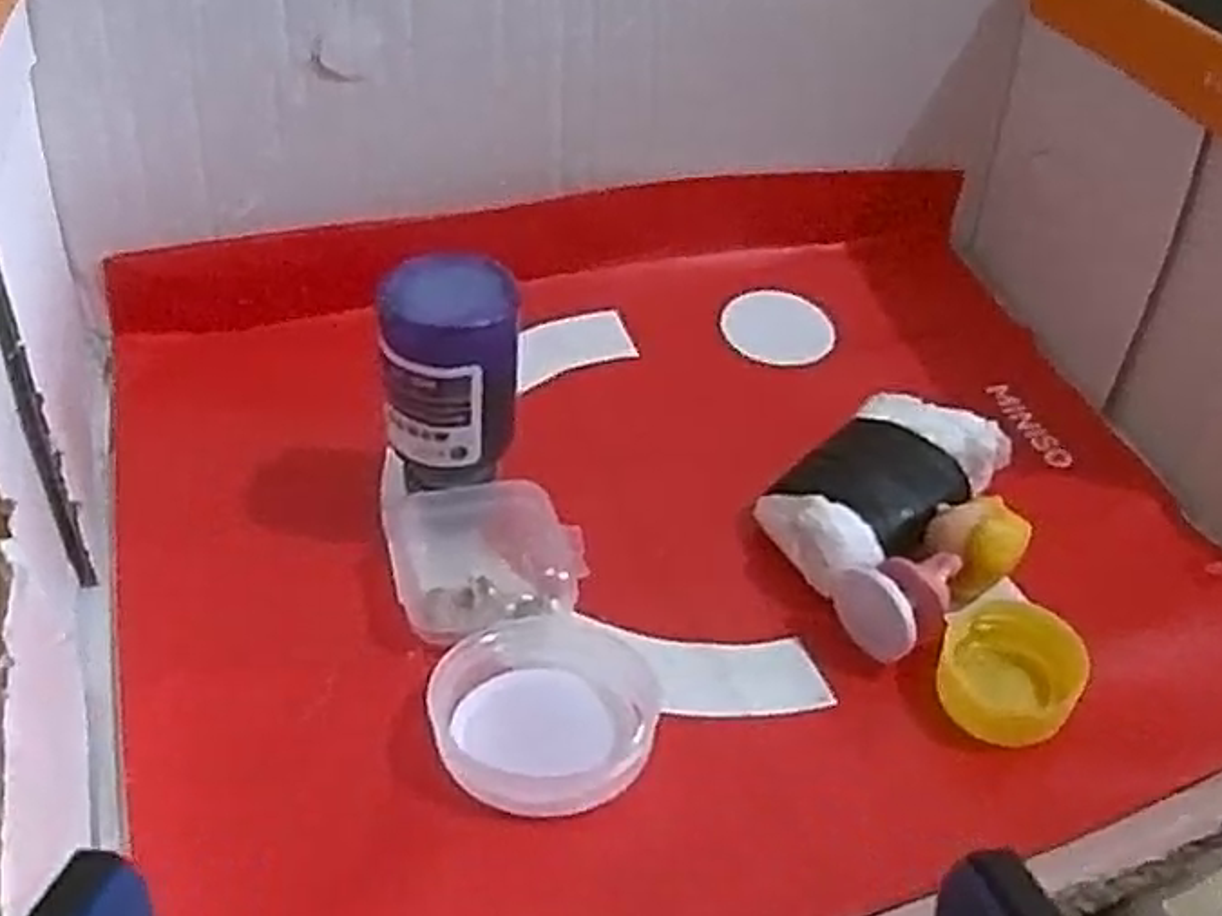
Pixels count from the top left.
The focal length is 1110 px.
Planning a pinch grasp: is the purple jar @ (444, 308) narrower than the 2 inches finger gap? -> Yes.
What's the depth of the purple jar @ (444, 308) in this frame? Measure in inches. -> 7.9 inches from the camera.
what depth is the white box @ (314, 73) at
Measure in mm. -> Roughly 249 millimetres from the viewpoint.
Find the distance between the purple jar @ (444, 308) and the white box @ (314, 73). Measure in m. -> They're about 0.096 metres apart.
